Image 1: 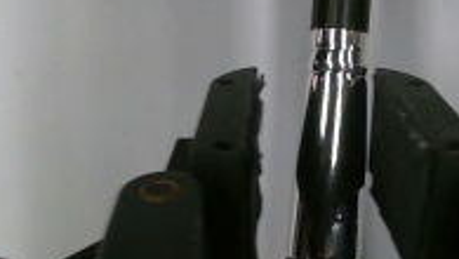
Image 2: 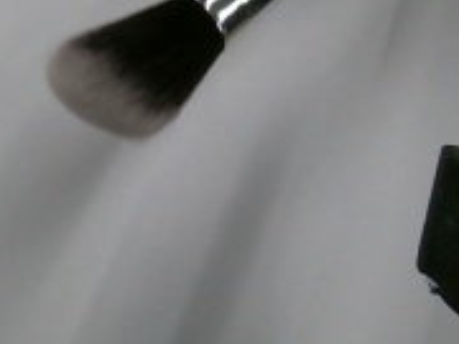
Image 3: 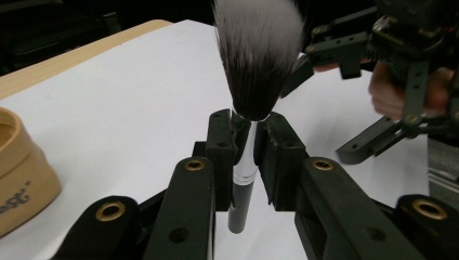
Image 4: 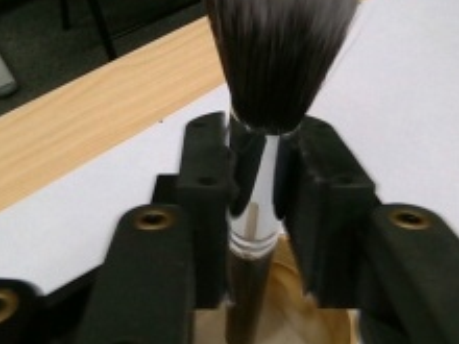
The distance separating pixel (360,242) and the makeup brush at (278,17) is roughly 4cm.
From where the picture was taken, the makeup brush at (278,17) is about 7cm away.
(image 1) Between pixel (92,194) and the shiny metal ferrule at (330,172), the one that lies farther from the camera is pixel (92,194).
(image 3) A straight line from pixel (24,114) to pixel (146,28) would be 34cm long.
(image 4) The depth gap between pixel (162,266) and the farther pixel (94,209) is 21cm.
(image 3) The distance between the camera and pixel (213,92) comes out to 35cm.
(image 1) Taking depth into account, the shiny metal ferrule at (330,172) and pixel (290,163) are 4cm apart.
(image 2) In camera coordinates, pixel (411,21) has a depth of 21cm.
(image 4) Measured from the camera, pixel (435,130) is 30cm away.
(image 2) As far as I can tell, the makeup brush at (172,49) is 11cm from the camera.
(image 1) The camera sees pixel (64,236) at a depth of 14cm.
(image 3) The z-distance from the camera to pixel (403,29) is 17cm.
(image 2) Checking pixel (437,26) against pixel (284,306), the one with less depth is pixel (284,306).
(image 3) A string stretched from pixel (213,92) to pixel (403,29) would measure 23cm.
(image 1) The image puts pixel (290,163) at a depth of 13cm.
